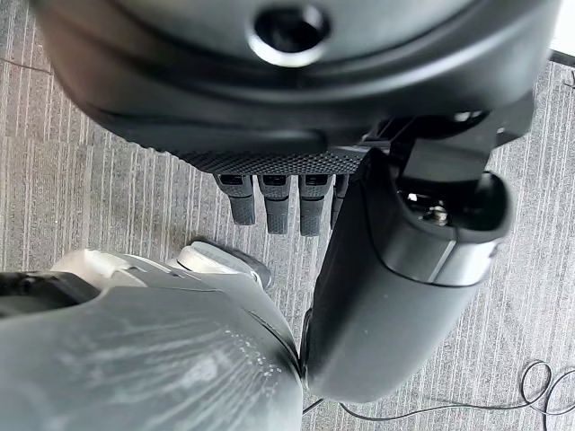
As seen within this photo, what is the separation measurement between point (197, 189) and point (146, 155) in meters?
0.126

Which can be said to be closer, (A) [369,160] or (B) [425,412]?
(A) [369,160]

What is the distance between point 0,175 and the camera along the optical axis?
0.588 metres

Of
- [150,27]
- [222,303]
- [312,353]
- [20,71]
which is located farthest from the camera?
[20,71]

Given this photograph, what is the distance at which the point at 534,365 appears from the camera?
25.93 inches

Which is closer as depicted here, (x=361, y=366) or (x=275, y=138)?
(x=275, y=138)

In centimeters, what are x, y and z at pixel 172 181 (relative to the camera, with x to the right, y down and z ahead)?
(-27.9, -9.7, 59.3)

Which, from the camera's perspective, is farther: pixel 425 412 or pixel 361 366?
pixel 425 412

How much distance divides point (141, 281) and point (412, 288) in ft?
0.365

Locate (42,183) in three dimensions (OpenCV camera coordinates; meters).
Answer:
(-0.564, -0.094, 0.594)

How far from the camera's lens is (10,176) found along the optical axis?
58.9cm

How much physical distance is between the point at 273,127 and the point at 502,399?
0.892m

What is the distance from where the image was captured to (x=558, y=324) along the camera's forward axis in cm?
65.8

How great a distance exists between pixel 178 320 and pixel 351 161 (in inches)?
3.37

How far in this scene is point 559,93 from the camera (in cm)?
60.7

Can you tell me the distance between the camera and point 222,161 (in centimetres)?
9.9

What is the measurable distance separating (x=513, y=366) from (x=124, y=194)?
986 mm

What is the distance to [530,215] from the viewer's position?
62.6 centimetres

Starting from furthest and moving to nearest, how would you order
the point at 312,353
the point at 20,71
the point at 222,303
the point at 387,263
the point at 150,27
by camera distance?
the point at 20,71 > the point at 222,303 > the point at 312,353 > the point at 387,263 > the point at 150,27

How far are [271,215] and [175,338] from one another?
10.9 cm

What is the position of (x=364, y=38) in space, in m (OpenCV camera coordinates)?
(0.010, -0.031, 0.044)

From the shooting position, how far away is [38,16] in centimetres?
4.9

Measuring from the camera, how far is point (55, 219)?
1.968 feet
